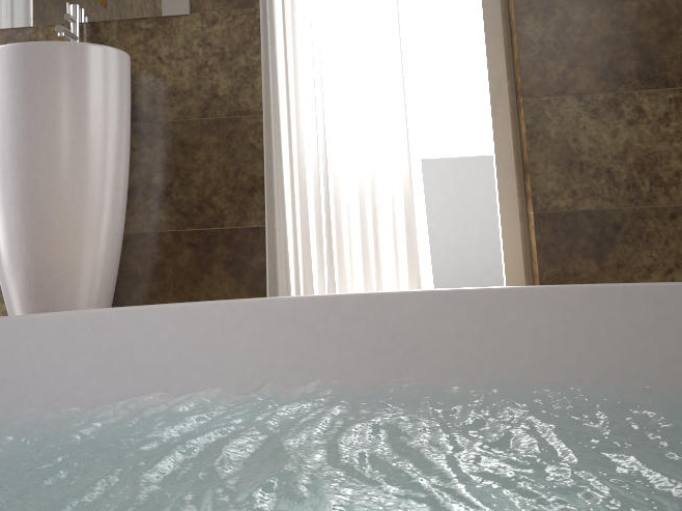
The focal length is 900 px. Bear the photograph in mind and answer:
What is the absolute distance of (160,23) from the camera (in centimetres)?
286

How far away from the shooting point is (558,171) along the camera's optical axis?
2.81 m

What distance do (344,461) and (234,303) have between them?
22.7 inches

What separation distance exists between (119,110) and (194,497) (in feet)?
6.46

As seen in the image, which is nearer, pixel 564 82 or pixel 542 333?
pixel 542 333

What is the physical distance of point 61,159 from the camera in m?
2.47

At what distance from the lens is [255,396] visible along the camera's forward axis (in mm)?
1281

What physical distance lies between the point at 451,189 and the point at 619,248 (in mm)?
2614

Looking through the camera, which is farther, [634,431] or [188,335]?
[188,335]

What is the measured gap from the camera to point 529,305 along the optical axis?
4.77 feet

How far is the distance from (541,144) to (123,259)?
1370 millimetres

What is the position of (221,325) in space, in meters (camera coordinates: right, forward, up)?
(-0.19, 1.42, -0.11)

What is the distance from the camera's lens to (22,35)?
9.48ft

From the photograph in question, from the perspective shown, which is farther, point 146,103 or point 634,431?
point 146,103

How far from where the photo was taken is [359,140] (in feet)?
9.16

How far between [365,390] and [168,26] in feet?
6.13

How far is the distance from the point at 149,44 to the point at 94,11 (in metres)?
0.22

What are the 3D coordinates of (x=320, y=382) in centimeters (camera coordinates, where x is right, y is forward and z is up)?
(-3, 137, -18)

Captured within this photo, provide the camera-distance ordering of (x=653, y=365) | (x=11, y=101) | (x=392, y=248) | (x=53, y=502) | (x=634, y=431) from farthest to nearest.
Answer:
(x=392, y=248)
(x=11, y=101)
(x=653, y=365)
(x=634, y=431)
(x=53, y=502)

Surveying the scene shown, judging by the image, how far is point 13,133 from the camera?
8.04 ft

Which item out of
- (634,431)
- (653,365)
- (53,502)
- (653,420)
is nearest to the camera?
(53,502)

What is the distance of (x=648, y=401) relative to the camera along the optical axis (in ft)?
3.95

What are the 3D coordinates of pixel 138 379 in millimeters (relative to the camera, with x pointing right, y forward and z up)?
(-295, 1328, -178)
